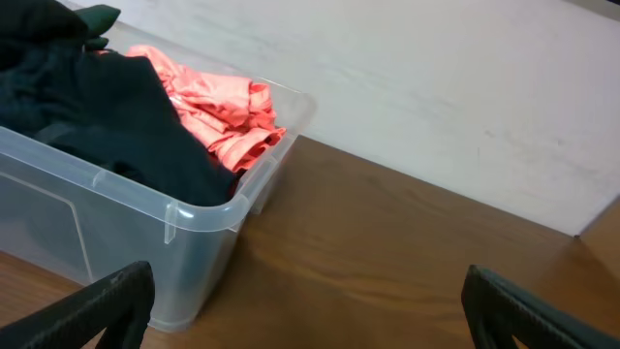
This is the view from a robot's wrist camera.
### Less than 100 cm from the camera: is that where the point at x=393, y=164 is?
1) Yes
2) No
1

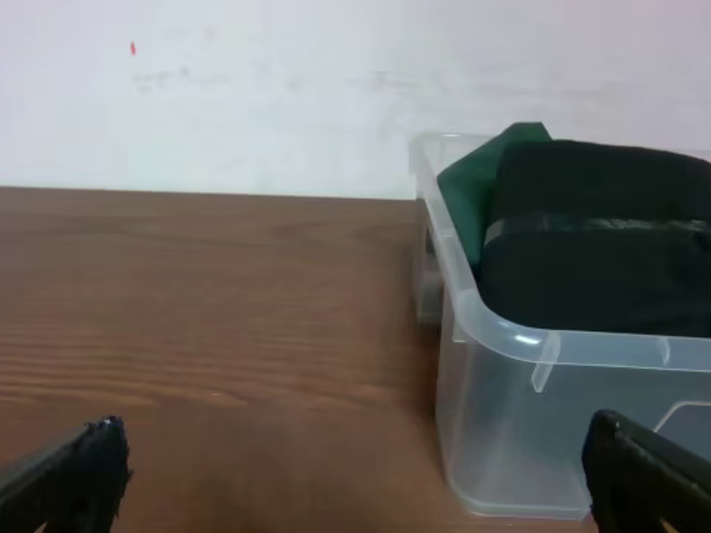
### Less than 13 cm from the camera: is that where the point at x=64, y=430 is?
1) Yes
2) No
2

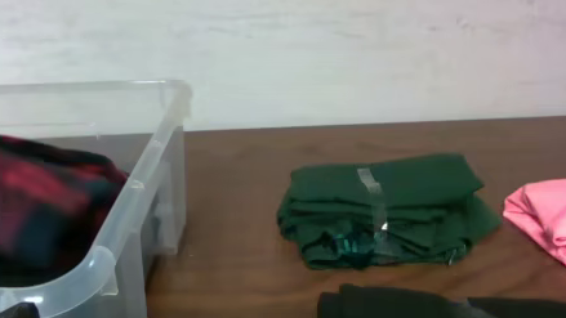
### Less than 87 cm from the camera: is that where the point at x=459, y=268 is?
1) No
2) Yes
2

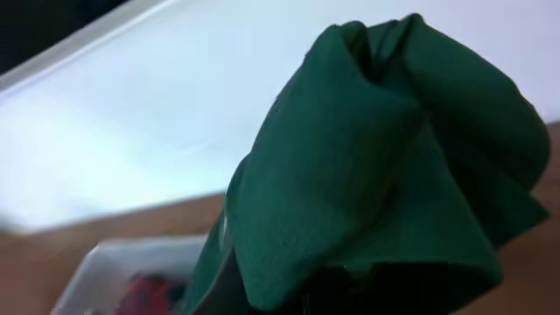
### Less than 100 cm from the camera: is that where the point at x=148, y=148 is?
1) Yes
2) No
1

